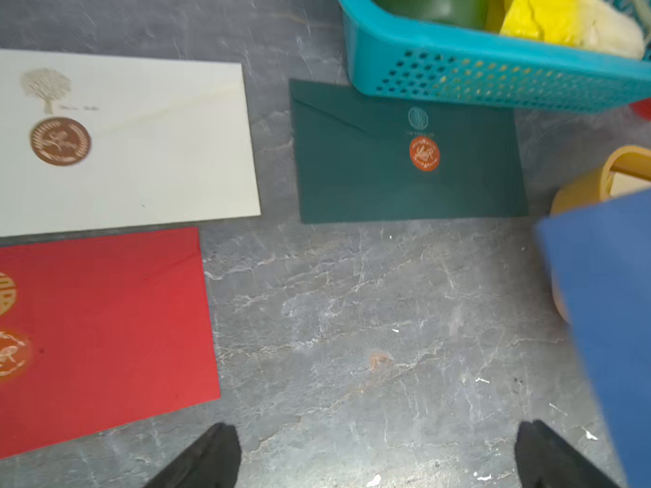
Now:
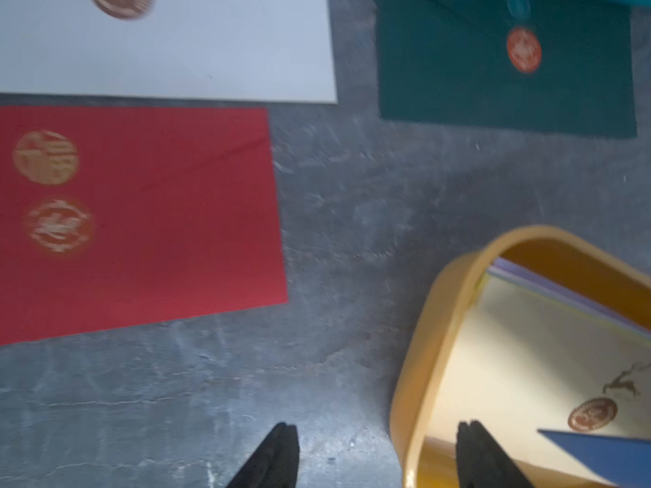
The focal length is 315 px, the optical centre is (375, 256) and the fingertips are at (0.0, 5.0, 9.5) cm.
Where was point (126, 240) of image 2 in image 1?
[64, 359]
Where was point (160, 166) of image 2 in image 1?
[97, 289]
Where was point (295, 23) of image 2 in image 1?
[221, 152]
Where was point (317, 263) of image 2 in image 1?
[248, 357]
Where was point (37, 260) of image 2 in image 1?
out of view
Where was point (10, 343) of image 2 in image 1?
out of view
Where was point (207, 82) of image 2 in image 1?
[140, 210]
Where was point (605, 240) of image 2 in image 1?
[511, 302]
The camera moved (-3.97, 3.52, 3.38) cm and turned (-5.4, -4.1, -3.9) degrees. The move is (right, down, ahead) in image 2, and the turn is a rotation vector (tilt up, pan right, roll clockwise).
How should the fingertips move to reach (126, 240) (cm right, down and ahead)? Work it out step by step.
In image 1: (64, 359)
Lens distortion: small, but non-square pixels can throw off triangulation
Depth ≈ 16.8 cm
Right of the camera = (x - centre x) · depth / focal length = (126 - 375) · 16.8 / 315 = -13.3 cm
Down from the camera = (y - centre y) · depth / focal length = (240 - 256) · 16.8 / 315 = -0.9 cm
Offset = (right, down, depth) - fingertips = (-13.3, -0.9, 16.8) - (0.0, 5.0, 9.5) = (-13.3, -5.9, 7.3) cm
Is that point where the fingertips would close? no
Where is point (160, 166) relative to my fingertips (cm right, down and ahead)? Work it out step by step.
In image 1: (97, 289)
Lens distortion: small, but non-square pixels can throw off triangulation
Depth ≈ 17.3 cm
Right of the camera ≈ -11.8 cm
Down from the camera ≈ -4.7 cm
Offset = (right, down, depth) - fingertips = (-11.8, -4.7, 17.3) - (0.0, 5.0, 9.5) = (-11.8, -9.7, 7.8) cm
Is that point where the fingertips would close? no
